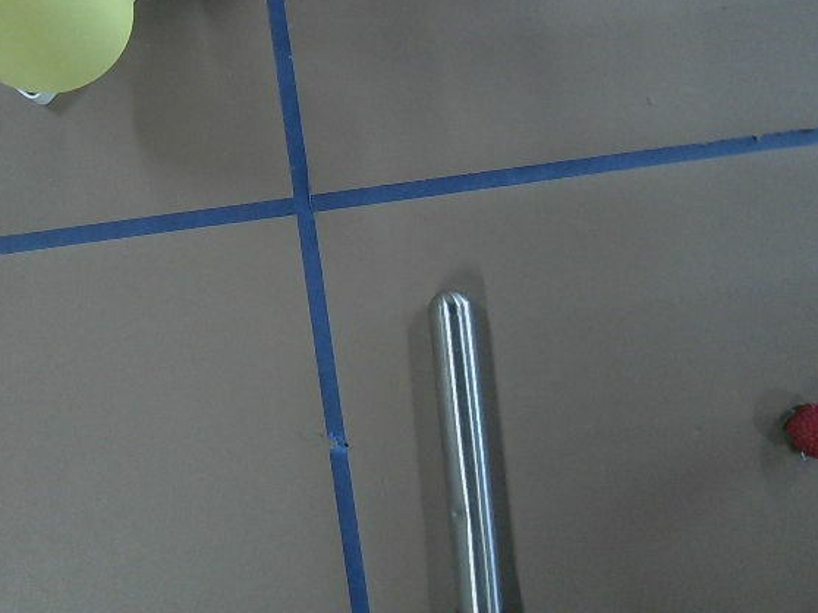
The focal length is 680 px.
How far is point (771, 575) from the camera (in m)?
0.390
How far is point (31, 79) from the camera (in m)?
0.287
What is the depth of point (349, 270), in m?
0.383
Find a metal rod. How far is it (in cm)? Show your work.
Position in the image: (452, 313)
Edges: (446, 455), (487, 450)
Size in the image = sqrt((487 - 446)^2 + (455 - 450)^2) = 41 px
True size: about 2.2 cm
Depth = focal length * true size / size in the image = 680 * 2.2 / 41 = 36.5 cm
